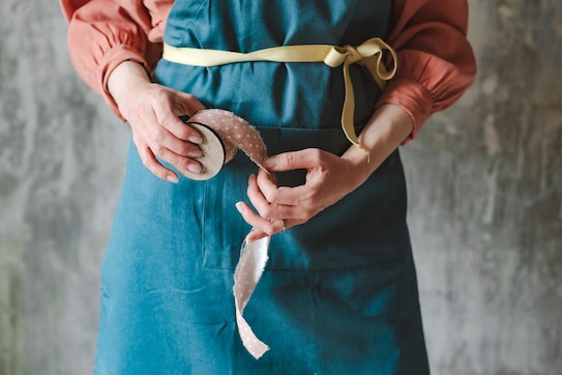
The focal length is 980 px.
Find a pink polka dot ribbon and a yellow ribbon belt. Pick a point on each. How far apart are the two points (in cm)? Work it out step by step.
Pink polka dot ribbon: at (211, 161), depth ≈ 121.6 cm
Yellow ribbon belt: at (303, 56), depth ≈ 130.6 cm
Difference across the image ≈ 17.9 cm
Depth difference = 130.6 − 121.6 = 9.0 cm
Total distance = √(difference across the image² + depth difference²) = √(17.9² + 9.0²) = 20.0 cm
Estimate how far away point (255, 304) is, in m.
1.303
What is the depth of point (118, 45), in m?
1.394
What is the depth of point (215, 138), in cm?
119.6
